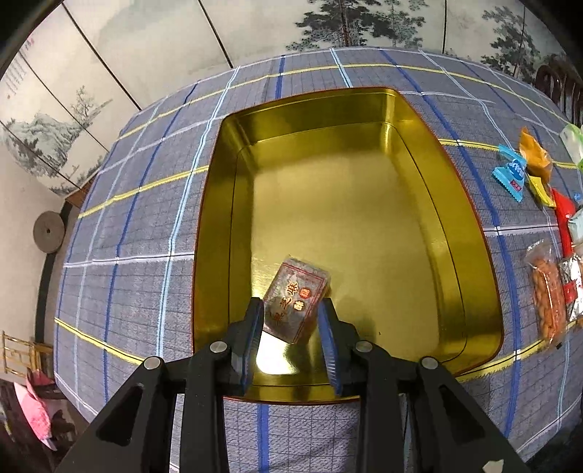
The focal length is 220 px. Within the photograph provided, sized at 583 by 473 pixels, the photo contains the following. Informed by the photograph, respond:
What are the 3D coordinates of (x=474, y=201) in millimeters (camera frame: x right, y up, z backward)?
(166, 42, -150)

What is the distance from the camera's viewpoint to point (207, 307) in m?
0.128

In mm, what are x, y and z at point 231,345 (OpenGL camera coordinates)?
(-23, -38, -79)

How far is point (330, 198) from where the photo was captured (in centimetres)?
18.5

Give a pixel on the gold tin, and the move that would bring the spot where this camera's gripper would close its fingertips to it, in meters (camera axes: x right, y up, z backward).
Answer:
[215,226], offset (-0.055, 0.050, -0.027)

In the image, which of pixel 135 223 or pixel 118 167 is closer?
pixel 135 223

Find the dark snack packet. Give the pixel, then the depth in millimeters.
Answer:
(296, 299), 132 millimeters

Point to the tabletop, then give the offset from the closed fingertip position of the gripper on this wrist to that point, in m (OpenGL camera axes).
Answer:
(139, 233), offset (-0.183, 0.052, -0.095)

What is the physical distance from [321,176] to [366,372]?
0.554 feet

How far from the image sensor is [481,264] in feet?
0.317

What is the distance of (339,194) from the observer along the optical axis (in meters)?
0.184

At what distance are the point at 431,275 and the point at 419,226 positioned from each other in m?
0.041

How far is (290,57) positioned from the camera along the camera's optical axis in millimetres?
337

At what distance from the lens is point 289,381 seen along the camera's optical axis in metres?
0.136

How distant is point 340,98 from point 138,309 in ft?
0.957

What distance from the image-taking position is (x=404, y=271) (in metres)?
0.148

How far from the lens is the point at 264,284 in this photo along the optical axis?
6.61 inches

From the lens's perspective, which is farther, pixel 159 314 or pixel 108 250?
pixel 108 250

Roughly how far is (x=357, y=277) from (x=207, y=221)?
11.3 centimetres

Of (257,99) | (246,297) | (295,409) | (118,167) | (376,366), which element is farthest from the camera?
(118,167)
